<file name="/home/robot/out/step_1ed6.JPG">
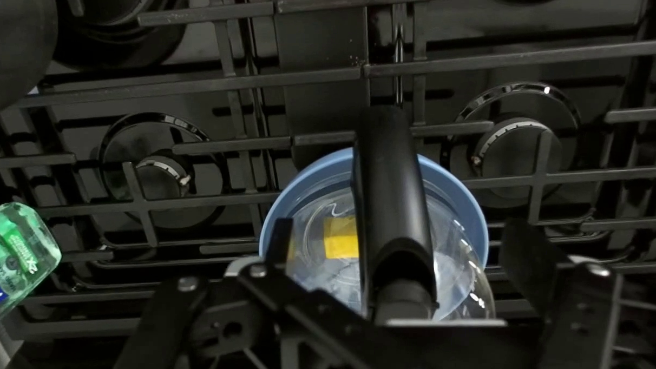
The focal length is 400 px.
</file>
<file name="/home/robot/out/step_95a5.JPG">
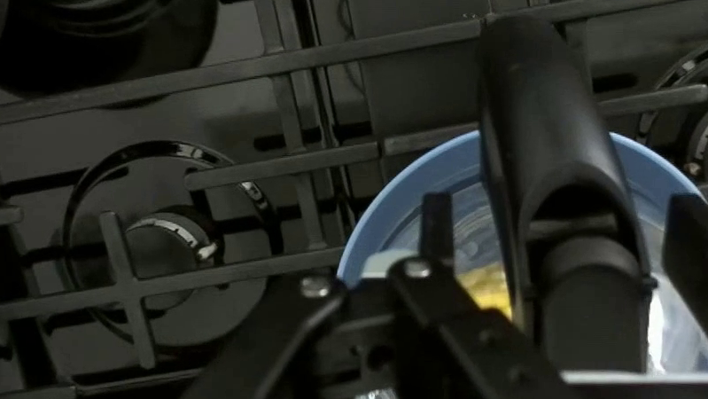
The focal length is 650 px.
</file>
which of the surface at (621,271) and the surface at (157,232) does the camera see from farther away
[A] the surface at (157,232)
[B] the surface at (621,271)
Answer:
A
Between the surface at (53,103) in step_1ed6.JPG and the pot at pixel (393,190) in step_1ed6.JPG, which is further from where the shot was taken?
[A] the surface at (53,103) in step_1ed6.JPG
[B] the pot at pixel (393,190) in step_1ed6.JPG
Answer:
A
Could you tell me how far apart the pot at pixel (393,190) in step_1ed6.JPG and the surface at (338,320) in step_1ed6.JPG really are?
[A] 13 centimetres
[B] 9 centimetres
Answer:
B
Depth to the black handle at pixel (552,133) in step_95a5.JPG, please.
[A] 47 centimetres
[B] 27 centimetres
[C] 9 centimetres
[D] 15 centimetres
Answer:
D
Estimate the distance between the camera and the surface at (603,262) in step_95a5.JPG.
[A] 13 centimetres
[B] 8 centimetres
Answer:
A
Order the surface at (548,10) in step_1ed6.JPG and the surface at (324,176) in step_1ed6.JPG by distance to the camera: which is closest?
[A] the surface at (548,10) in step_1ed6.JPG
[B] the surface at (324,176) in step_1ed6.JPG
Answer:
B
